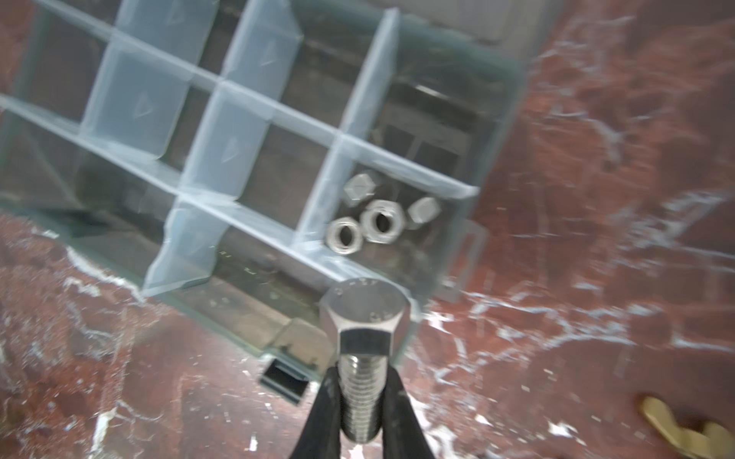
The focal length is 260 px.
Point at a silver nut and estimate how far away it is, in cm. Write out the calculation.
Location: (381, 218)
Edge pixels: (360, 221), (405, 221)
Apparent span = 405 - 360 = 45 px
Actual span ≈ 2.8 cm
Distance from the camera = focal length · actual span / apparent span = 260 · 2.8 / 45 = 16.2 cm
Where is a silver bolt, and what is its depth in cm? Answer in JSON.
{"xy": [353, 324], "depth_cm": 6.8}
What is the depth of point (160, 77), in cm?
18.1
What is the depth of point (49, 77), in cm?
22.5
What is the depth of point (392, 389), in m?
0.077
